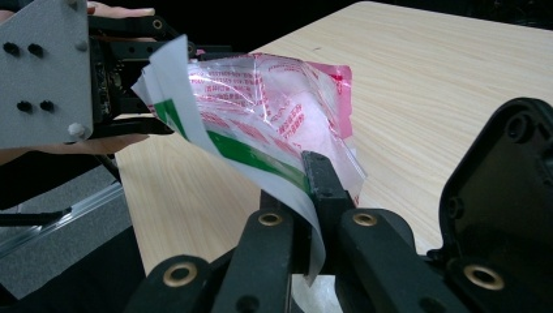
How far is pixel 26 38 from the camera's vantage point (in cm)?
10.2

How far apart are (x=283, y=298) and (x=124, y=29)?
0.551 ft

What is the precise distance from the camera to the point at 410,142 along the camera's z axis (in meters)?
0.303

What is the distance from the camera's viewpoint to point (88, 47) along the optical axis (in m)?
0.110

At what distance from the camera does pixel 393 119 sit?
335 mm

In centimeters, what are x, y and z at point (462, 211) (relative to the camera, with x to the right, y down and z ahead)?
(8.4, 2.5, 12.7)

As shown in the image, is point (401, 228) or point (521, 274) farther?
point (401, 228)

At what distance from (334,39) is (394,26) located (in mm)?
109

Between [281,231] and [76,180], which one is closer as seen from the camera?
[281,231]

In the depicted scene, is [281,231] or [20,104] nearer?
[281,231]

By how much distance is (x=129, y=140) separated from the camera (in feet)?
0.635

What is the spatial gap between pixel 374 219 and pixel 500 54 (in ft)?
1.463

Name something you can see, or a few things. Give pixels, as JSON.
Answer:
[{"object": "bag", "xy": [287, 111]}]

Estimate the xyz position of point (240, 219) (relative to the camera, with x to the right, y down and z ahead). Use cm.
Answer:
(-3.5, 6.3, 28.1)

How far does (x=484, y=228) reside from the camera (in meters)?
0.111

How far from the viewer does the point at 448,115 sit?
320 millimetres

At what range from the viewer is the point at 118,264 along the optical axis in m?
0.366

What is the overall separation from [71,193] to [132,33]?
1607mm
